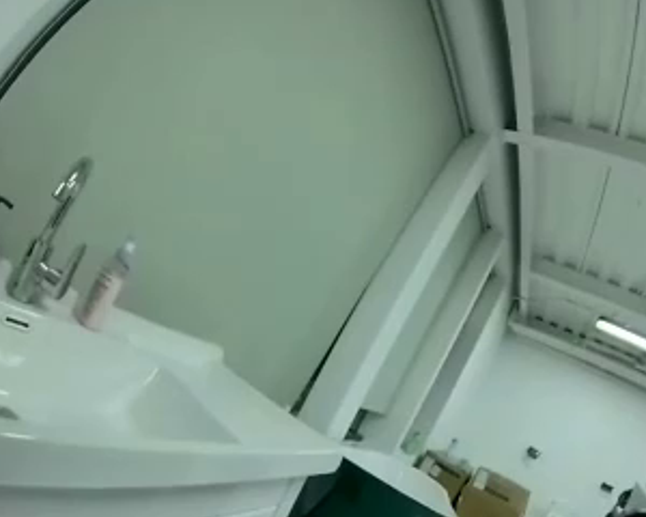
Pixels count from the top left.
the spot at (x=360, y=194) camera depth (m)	1.44
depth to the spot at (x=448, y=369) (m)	2.61
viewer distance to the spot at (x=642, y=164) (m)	1.28
